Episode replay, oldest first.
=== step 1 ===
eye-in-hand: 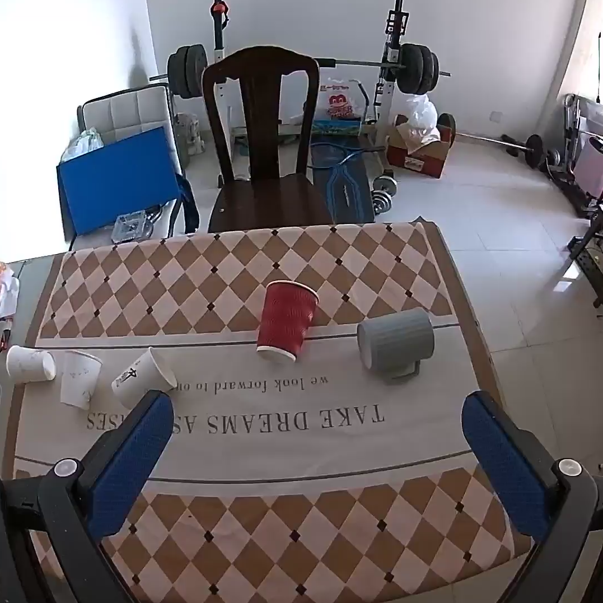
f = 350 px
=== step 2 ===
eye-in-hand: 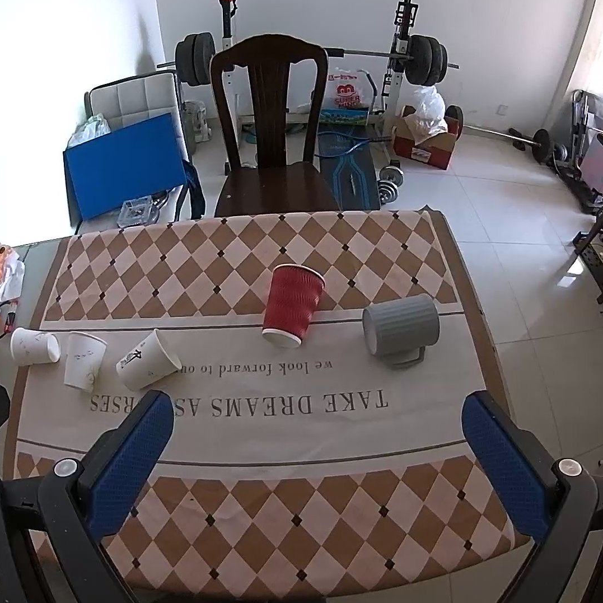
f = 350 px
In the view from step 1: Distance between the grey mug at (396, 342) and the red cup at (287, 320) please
Approximately 16.8 cm.
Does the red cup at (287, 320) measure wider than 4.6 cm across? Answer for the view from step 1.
Yes.
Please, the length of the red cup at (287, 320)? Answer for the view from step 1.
Approximately 11.9 cm.
